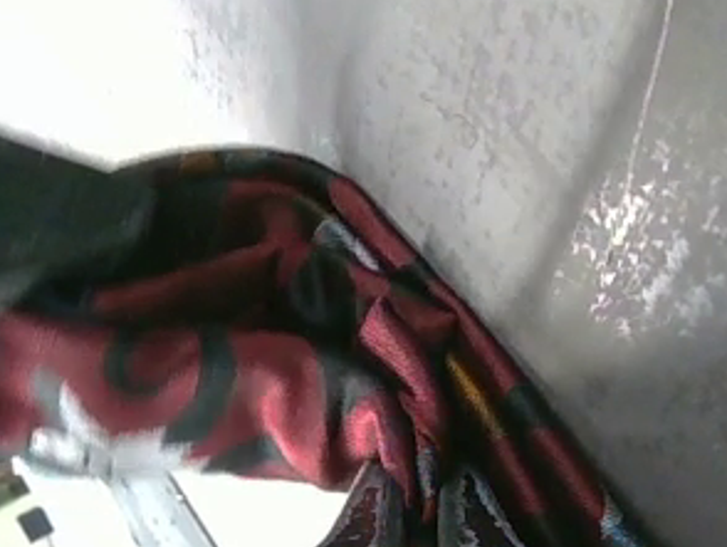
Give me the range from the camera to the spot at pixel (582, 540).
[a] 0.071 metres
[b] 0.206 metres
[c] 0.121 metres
[c] 0.121 metres
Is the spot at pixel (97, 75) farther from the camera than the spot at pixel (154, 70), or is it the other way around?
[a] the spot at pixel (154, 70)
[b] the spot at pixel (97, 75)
[b] the spot at pixel (97, 75)
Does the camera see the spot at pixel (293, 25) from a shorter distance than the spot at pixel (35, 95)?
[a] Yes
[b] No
[a] Yes
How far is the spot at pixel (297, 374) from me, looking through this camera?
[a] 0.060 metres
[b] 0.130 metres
[b] 0.130 metres
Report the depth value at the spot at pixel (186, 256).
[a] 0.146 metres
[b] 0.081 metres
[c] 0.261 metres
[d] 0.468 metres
[a] 0.146 metres
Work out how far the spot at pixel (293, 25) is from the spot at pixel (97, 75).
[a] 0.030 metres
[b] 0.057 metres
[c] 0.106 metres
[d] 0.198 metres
[c] 0.106 metres
